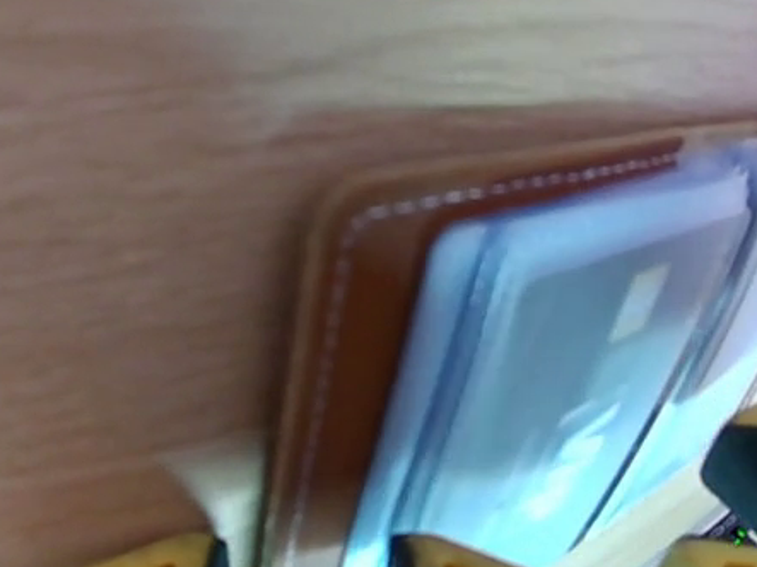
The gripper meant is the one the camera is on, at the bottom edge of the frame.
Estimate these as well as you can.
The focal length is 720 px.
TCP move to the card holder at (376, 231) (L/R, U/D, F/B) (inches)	0.2 right, then 2.1 up, then 0.0 back
